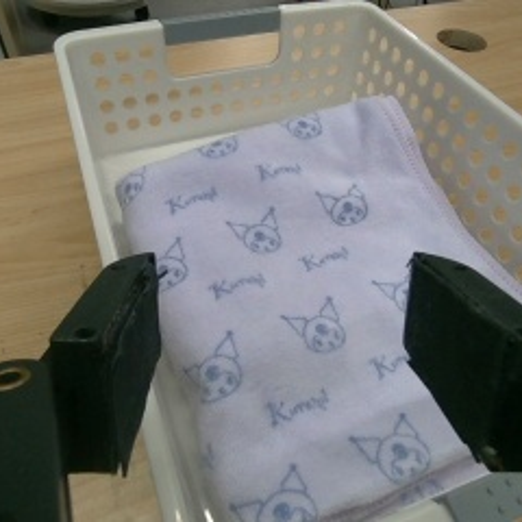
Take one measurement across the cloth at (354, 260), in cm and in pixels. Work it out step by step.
Real size ~ 20.4 cm
Opposite edges: (308, 115), (428, 495)
Size in pixels = sqrt((428 - 308)**2 + (495 - 115)**2) = 398 px
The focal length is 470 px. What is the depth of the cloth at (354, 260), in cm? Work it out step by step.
Depth = focal length * real size / size in pixels = 470 * 20.4 / 398 = 24.1 cm
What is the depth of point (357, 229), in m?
0.252
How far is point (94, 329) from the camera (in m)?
0.072
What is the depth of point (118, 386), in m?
0.075
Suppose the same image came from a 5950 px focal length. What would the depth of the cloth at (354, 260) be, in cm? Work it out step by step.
Depth = focal length * real size / size in pixels = 5950 * 20.4 / 398 = 305.0 cm
